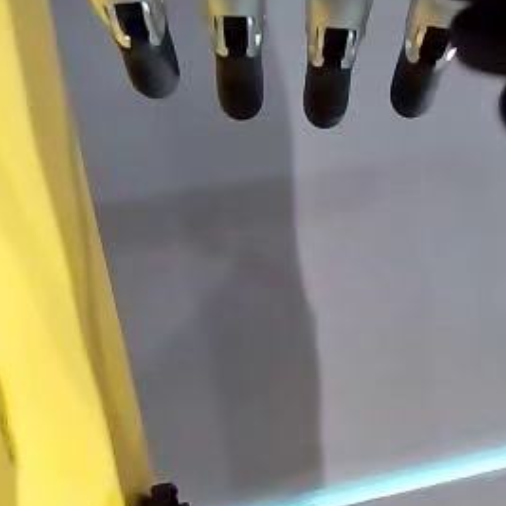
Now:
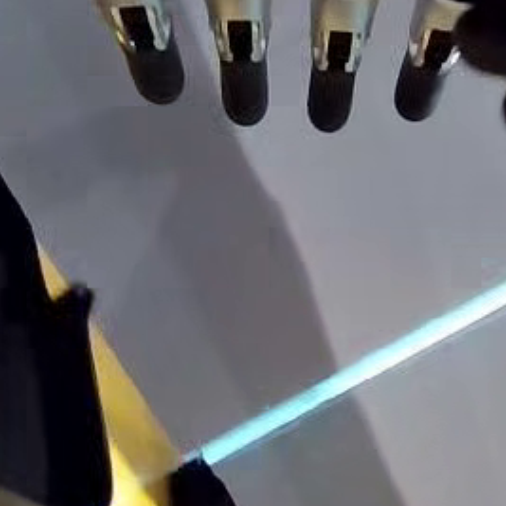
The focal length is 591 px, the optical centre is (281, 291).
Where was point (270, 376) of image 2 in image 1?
[263, 470]
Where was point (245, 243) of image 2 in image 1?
[273, 336]
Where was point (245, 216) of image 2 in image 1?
[279, 313]
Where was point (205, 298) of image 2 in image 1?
[225, 376]
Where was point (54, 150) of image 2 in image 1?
[137, 216]
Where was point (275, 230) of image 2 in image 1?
[302, 332]
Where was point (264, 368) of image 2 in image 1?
[260, 460]
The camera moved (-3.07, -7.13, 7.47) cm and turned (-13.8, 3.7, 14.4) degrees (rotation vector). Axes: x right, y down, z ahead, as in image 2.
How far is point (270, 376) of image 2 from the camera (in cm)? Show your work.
Match in image 1: (263, 470)
Lens distortion: small
Without the rotation = (263, 470) rotated by (13.8, -3.7, -14.4) degrees = (252, 328)
Shift in y = 328 - 376 = -48 px
Pixels from centre = 328 - 291 = 37 px
Depth = (focal length × move down - pixels from centre × move ahead) / shift = (591 × (-7.13) - 37 × 7.47) / (-48) = (-4213.83 - 276.39) / (-48) = -4490.22 / (-48) = 93.5 cm
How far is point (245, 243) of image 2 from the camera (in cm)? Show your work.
Match in image 1: (273, 336)
Lens distortion: small
Without the rotation = (273, 336) rotated by (13.8, -3.7, -14.4) degrees = (228, 200)
Shift in y = 200 - 243 = -43 px
Pixels from centre = 200 - 291 = -91 px
Depth = (focal length × move down - pixels from centre × move ahead) / shift = (591 × (-7.13) - (-91) × 7.47) / (-43) = (-4213.83 - (-679.77)) / (-43) = -3534.06 / (-43) = 82.2 cm
